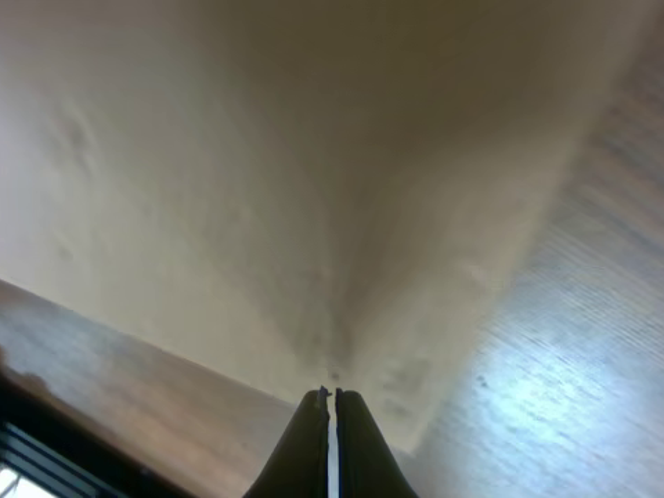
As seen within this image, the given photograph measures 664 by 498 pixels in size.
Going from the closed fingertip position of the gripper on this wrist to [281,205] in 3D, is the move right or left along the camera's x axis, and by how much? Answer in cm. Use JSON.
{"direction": "left", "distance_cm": 2.3}

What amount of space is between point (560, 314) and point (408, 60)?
0.123 m

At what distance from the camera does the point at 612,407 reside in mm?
201

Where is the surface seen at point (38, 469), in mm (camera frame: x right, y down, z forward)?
(-220, 165, 334)

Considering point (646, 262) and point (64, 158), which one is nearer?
point (646, 262)

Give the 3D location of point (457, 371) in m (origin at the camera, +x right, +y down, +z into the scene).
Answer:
(0.060, 0.059, 0.216)

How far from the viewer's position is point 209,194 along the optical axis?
211 millimetres

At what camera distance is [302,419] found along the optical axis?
0.253ft

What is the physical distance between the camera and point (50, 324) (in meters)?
0.287

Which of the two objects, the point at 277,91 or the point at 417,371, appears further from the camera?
the point at 417,371

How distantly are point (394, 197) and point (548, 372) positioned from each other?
0.354 ft

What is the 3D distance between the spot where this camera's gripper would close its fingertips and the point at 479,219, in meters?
0.116

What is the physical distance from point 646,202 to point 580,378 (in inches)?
3.30

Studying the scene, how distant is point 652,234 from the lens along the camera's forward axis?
0.168 meters

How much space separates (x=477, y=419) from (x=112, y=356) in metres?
0.220

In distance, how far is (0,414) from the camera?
32.0 cm

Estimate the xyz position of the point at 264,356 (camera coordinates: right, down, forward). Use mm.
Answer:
(-36, 58, 244)

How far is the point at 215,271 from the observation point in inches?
9.03

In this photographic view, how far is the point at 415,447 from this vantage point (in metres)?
0.244

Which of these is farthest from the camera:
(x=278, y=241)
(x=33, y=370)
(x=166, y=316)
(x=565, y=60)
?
(x=33, y=370)

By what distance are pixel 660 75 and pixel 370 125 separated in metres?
0.100

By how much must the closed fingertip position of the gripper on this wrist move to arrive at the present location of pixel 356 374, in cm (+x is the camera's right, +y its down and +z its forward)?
(1.2, 3.0, 13.6)

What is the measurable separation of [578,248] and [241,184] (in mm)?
145

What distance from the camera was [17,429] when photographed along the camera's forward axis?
1.047 ft

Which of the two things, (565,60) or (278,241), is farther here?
(278,241)

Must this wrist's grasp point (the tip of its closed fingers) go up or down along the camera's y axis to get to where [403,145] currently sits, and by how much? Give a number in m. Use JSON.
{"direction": "up", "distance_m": 0.075}

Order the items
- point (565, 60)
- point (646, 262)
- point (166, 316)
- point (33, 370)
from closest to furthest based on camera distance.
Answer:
point (565, 60)
point (646, 262)
point (166, 316)
point (33, 370)
